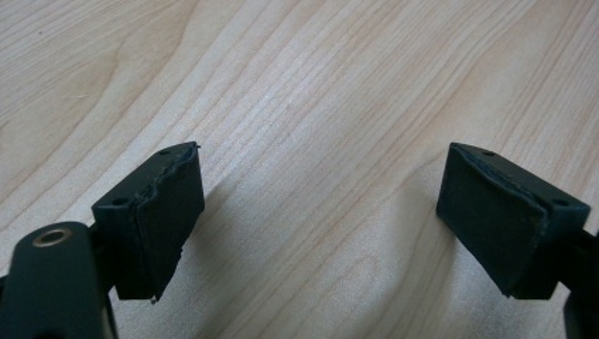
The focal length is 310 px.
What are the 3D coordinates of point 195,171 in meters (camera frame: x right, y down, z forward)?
(-0.030, 0.001, 0.088)

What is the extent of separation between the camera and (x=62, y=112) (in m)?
0.12

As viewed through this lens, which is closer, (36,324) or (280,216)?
(36,324)

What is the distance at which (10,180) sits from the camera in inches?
4.10

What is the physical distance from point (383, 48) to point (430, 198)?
0.07 meters

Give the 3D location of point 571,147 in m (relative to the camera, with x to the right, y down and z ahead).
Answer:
(0.098, -0.008, 0.110)

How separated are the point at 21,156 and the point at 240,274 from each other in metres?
0.09

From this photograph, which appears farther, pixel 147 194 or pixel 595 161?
pixel 595 161

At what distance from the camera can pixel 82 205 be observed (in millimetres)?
101

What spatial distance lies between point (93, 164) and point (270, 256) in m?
0.07

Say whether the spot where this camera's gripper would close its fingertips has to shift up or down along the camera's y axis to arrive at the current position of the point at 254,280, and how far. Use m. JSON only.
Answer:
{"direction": "down", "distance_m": 0.031}

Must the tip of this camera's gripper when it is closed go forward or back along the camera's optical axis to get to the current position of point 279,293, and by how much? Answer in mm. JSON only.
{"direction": "back", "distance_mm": 22}

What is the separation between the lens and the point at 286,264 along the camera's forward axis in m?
0.09

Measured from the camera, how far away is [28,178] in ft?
0.34

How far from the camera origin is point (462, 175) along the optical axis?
0.08 metres

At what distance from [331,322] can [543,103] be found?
0.12 metres

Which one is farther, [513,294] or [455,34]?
[455,34]

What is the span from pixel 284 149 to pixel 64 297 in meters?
0.07

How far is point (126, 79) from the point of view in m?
0.12

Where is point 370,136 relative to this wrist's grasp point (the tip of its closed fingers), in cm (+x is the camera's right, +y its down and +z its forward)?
(1.6, -1.4, 0.0)

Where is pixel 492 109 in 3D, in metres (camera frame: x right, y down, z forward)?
(0.074, -0.023, 0.117)

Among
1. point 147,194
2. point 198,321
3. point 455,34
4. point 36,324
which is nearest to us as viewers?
point 36,324

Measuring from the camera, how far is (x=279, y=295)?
0.09 metres

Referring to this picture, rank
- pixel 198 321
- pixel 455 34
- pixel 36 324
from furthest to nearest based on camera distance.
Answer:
pixel 455 34 → pixel 198 321 → pixel 36 324

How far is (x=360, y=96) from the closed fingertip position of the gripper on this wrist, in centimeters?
3.4

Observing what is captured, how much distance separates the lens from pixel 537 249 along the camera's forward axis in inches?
2.37

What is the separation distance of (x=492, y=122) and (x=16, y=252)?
0.466ft
